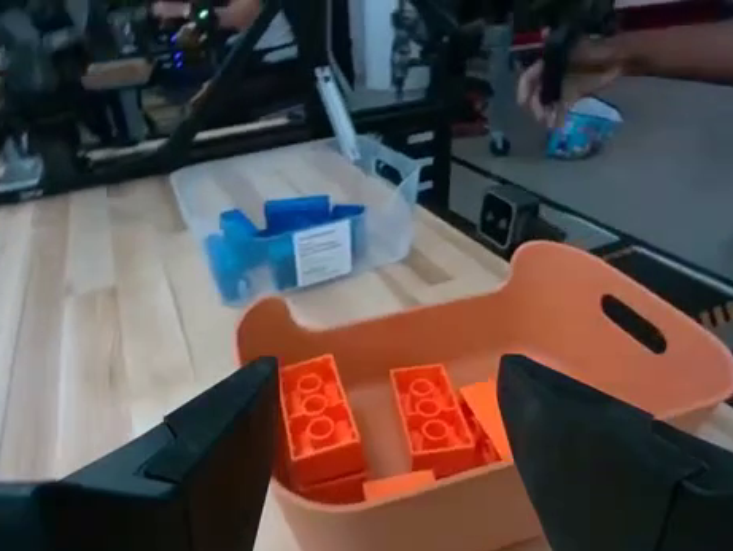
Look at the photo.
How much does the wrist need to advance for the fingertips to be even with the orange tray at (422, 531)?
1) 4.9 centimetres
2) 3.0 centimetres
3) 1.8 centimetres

1) 4.9 centimetres

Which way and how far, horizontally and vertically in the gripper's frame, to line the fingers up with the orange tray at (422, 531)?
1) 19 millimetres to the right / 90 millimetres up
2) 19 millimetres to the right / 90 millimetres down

2) 19 millimetres to the right / 90 millimetres down

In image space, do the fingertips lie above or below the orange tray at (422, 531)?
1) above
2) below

1) above

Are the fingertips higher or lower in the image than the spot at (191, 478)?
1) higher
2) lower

1) higher

